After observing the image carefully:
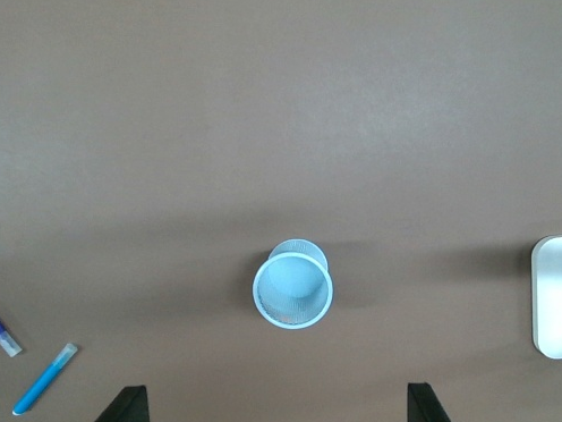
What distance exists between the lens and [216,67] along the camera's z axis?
0.55m

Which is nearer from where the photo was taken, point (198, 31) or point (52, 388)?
point (198, 31)

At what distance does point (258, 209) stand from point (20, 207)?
0.32m

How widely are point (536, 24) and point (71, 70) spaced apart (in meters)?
0.57

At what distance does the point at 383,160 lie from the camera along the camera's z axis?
55.2 centimetres

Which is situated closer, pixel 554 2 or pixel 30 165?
pixel 554 2

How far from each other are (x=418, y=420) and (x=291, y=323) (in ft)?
1.25

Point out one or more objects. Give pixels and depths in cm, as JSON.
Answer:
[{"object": "blue cup", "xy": [292, 287], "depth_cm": 57.0}]

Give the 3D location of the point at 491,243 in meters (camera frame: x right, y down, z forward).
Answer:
(0.275, 0.042, 0.554)

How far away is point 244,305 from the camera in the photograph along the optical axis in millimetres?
590

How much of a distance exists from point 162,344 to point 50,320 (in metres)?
0.16

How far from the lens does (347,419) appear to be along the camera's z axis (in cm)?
60.1

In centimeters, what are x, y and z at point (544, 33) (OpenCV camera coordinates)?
(31.8, -21.5, 51.8)

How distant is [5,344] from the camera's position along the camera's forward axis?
61.2cm

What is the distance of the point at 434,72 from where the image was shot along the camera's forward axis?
0.53 metres

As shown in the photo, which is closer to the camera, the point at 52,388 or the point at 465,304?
the point at 465,304

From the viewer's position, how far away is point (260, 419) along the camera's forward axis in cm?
61.1

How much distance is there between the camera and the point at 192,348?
0.60m
